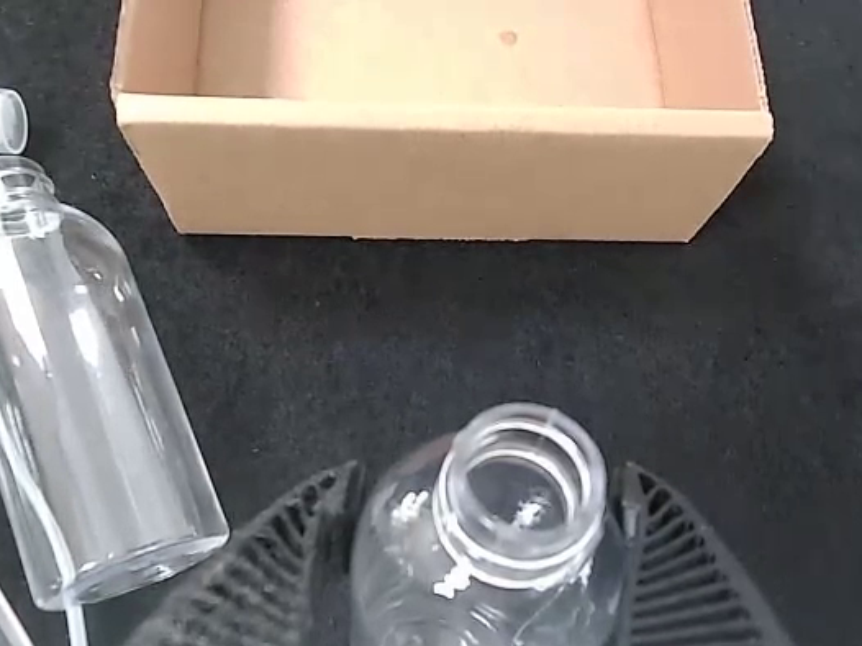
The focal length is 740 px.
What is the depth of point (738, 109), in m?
0.19
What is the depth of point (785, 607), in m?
0.20
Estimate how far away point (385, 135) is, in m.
0.17
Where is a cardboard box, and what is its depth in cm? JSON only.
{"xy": [425, 158], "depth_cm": 18.1}
